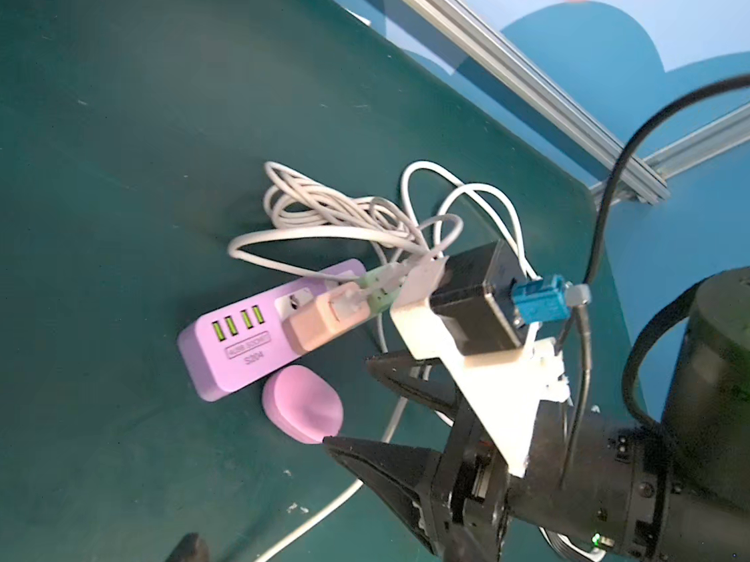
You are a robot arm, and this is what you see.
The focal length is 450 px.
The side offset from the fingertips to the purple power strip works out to 57 mm to the left.
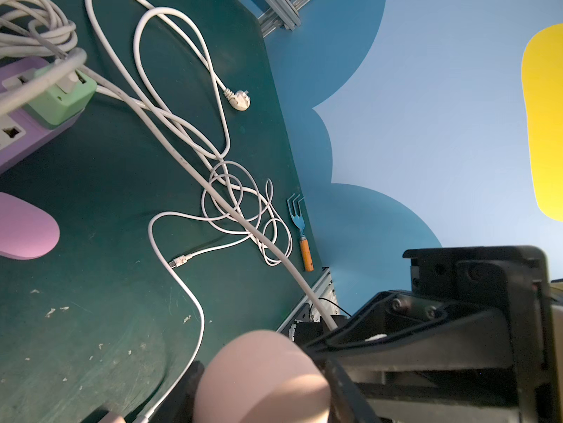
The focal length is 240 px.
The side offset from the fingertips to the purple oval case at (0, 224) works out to 198 mm to the left.
